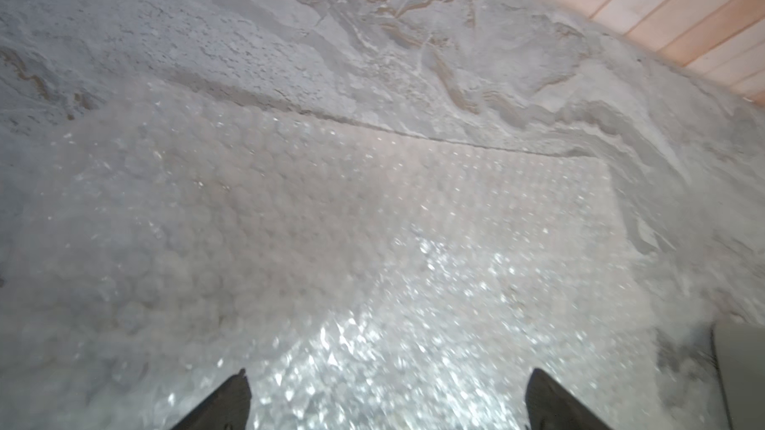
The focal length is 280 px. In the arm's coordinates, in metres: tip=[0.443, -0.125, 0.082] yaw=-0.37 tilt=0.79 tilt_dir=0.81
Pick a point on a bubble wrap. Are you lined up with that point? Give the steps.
Bubble wrap: at (383, 268)
Where the gripper would land if it went straight down: (343, 348)
Error right in the image ≈ 0.022 m
Error up in the image ≈ 0.042 m
Image right, in the arm's axes = (cos(yaw), sin(yaw)) = (cos(-0.37), sin(-0.37)) = (0.932, -0.362)
Image up, in the arm's axes = (-sin(yaw), cos(yaw)) = (0.362, 0.932)
Move = error right * image right + error up * image up = 0.022 * (0.932, -0.362) + 0.042 * (0.362, 0.932) = (0.036, 0.031) m
New position = tip + move = (0.443, -0.125) + (0.036, 0.031) = (0.479, -0.094) m
Distance to move = sqrt(0.036^2 + 0.031^2) = 0.048 m
Lined up (within 0.02 m)? 0.048 >= 0.02, so no
